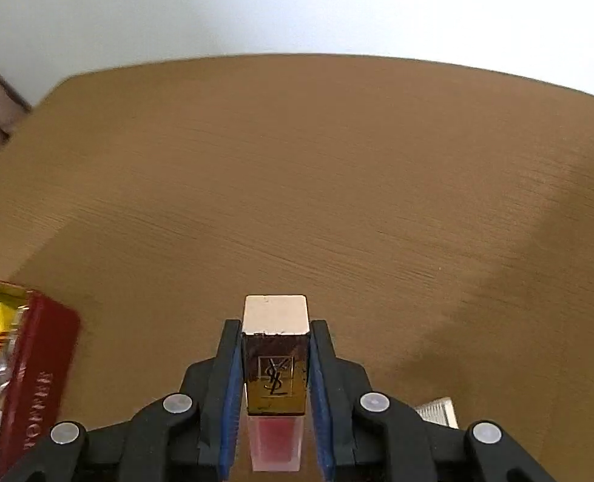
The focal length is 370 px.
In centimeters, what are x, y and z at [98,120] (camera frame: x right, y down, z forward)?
(-25.6, -15.6, 41.8)

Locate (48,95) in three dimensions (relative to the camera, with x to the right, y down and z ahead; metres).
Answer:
(-0.474, -0.280, 0.563)

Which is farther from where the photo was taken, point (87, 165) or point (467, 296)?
point (87, 165)

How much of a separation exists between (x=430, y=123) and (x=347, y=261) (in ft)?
0.395

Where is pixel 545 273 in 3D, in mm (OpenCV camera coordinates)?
(145, 19, 183)

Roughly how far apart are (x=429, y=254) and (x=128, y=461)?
194 millimetres

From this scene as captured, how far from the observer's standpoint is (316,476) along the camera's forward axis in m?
0.174

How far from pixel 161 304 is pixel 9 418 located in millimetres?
156

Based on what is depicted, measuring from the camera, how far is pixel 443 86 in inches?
10.30

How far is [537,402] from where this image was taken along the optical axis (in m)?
0.155

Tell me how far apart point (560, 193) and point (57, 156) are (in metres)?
0.549

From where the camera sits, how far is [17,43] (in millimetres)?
574

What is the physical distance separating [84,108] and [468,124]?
1.628 feet

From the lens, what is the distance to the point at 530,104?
22.9 cm

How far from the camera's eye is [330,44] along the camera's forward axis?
1.196ft

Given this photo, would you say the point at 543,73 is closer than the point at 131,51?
Yes

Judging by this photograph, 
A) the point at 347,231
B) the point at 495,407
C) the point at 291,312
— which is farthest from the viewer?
the point at 347,231

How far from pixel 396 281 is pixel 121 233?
0.235 meters

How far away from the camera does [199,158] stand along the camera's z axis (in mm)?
312

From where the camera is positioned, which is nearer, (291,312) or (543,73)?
(291,312)

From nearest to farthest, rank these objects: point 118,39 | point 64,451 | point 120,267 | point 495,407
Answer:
point 64,451 < point 495,407 < point 120,267 < point 118,39

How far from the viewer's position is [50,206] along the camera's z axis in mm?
373

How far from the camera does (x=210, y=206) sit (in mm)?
282
